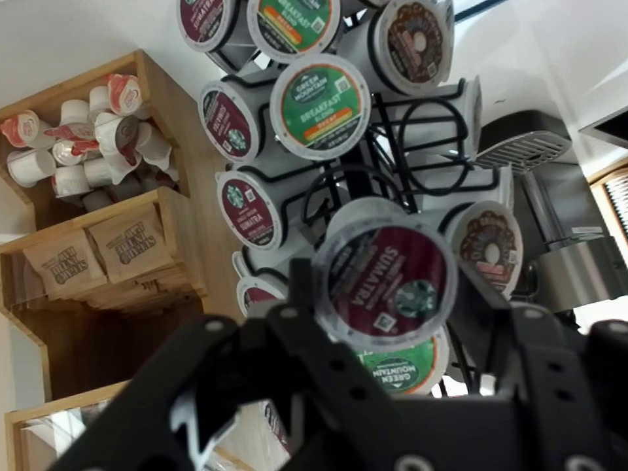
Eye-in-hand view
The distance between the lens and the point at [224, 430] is 11.5cm.
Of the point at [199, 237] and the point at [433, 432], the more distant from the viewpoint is the point at [199, 237].
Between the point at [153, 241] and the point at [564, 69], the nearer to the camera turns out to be the point at [153, 241].
